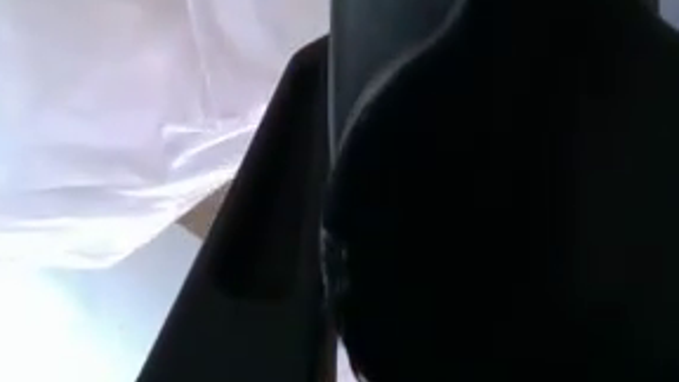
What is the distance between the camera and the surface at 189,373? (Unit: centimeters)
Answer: approximately 7.7 cm
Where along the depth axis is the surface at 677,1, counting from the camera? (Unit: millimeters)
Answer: approximately 142 mm
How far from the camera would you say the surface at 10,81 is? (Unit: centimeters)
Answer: approximately 26.0 cm
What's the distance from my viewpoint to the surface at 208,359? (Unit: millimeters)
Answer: approximately 78 mm
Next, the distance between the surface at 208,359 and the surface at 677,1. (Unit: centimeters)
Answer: approximately 11.4 cm
